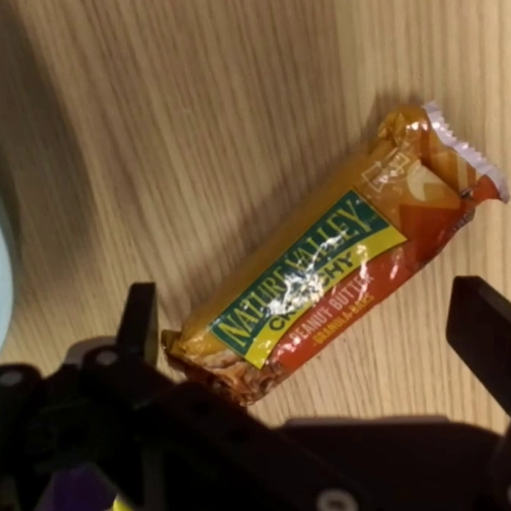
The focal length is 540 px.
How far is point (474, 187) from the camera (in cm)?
16.9
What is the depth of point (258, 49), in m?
0.173
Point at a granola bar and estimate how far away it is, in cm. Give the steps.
Position in the image: (309, 289)
Opposite edges: (181, 371), (466, 142)
Size in the image = sqrt((466 - 181)^2 + (371 - 142)^2) = 366 px
Physical size: about 12.0 cm
Depth = focal length * physical size / size in the image = 540 * 12.0 / 366 = 17.7 cm
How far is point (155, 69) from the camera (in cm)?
17.7
